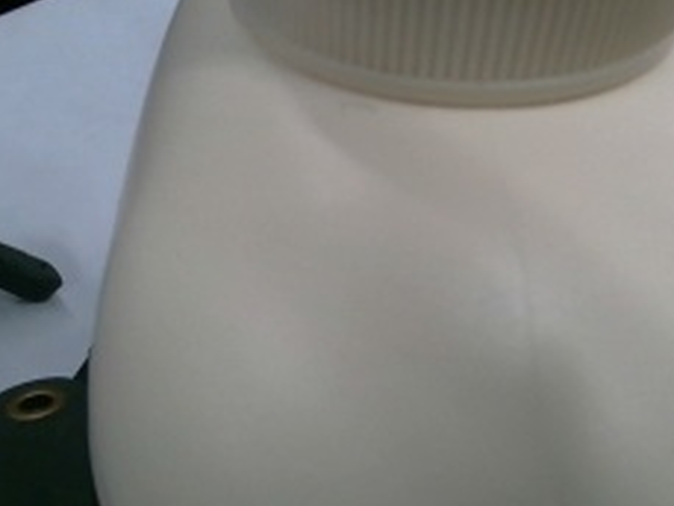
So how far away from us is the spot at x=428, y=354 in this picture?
Roughly 57 millimetres
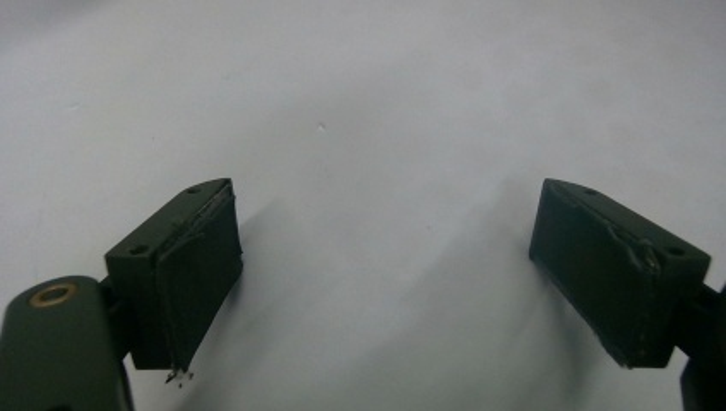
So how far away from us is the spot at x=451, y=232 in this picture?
Roughly 105 millimetres
